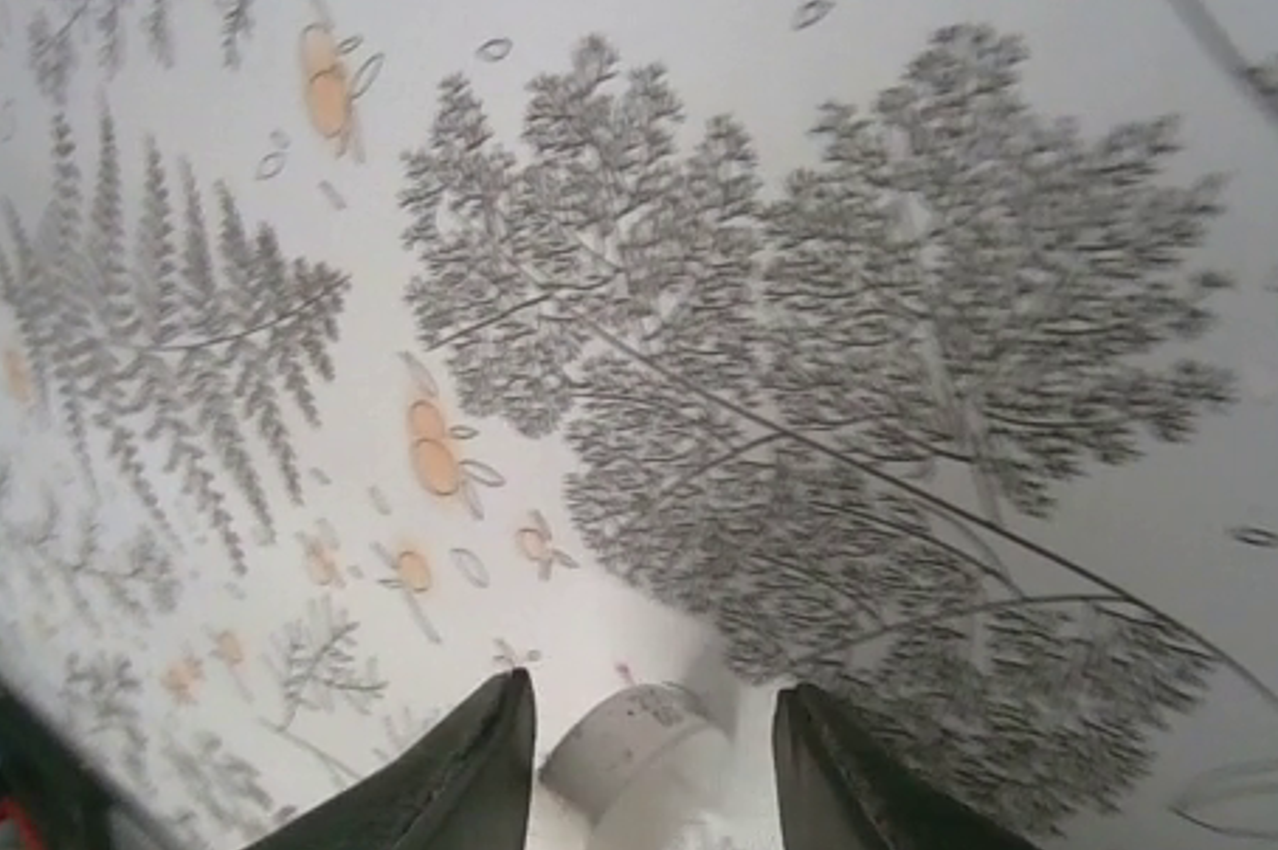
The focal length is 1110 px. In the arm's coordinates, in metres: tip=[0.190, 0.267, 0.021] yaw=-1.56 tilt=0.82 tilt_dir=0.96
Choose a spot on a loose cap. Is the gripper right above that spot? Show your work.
Loose cap: at (640, 761)
Where the gripper would land: (654, 703)
Gap right in the image ≈ 0.003 m
Gap up in the image ≈ -0.005 m
Image right, in the arm's axes = (cos(yaw), sin(yaw)) = (cos(-1.56), sin(-1.56)) = (0.011, -1.000)
Image up, in the arm's axes = (-sin(yaw), cos(yaw)) = (1.000, 0.011)
Move = gap right × image right + gap up × image up = 0.003 × (0.011, -1.000) + (-0.005) × (1.000, 0.011) = (-0.005, -0.003) m
New position = tip + move = (0.190, 0.267) + (-0.005, -0.003) = (0.185, 0.264) m
Distance to move = √((-0.005)² + (-0.003)²) = 0.006 m
Lined up (within 0.02 m)? 0.006 < 0.02, so yes
